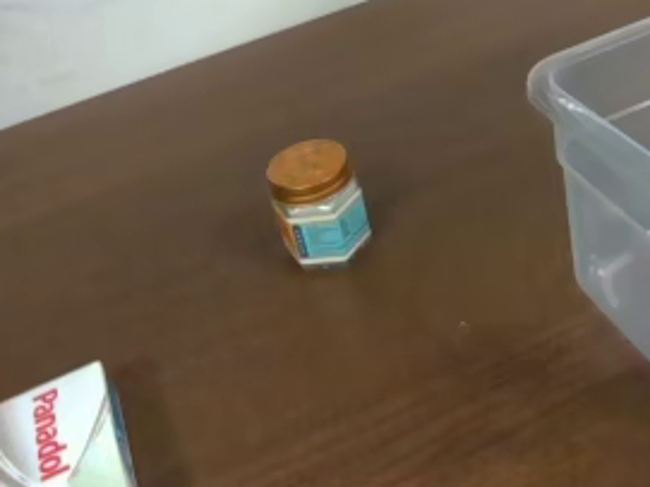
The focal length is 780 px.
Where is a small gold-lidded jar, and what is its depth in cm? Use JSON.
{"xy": [313, 183], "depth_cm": 36.0}
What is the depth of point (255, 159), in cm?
47.8
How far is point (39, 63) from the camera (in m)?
0.60
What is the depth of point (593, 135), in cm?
26.2
